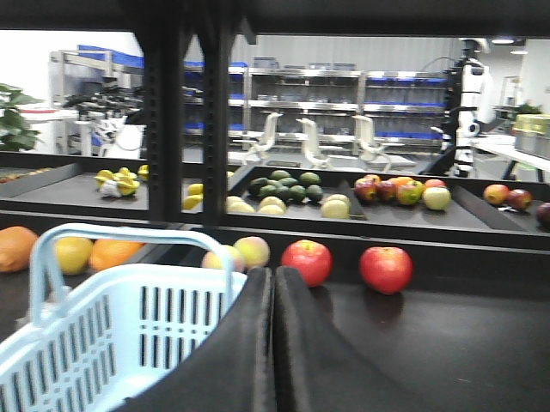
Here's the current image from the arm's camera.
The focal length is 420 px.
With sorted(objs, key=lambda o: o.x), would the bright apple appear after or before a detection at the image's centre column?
After.
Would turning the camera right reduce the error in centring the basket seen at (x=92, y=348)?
No.
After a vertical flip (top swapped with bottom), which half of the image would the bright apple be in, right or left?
Right.
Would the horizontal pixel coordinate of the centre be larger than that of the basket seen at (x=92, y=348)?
Yes.
